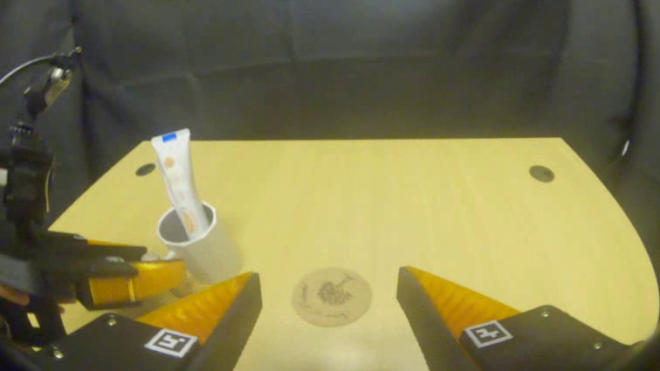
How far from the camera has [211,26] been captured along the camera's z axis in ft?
1.81

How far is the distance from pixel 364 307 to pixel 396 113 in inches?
19.36

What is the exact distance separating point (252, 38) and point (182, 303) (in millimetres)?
657

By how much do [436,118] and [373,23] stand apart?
0.934 ft

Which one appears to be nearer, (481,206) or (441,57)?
(481,206)

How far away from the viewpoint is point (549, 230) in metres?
0.32

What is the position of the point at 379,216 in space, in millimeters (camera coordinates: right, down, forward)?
(73, 53, 411)

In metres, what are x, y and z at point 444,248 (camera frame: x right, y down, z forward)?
(0.150, 0.098, 0.342)

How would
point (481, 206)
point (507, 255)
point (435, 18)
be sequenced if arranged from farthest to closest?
point (435, 18)
point (481, 206)
point (507, 255)

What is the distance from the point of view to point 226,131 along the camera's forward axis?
75.0 centimetres

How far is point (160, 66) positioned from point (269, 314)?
2.568 feet

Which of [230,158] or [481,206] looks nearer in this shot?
[481,206]

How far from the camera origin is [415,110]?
0.60 m

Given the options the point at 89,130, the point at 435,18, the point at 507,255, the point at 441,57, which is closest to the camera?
the point at 507,255

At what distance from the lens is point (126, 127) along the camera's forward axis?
796 millimetres

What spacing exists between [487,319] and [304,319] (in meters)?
0.24

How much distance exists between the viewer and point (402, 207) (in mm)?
419

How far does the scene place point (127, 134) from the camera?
2.687ft

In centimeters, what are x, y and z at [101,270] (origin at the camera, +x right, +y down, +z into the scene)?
(-19.1, 9.2, 16.9)

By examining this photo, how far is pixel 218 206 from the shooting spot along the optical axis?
0.46 meters

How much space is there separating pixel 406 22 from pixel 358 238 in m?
0.48

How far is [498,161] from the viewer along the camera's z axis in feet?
1.56

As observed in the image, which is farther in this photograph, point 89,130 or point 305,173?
point 89,130
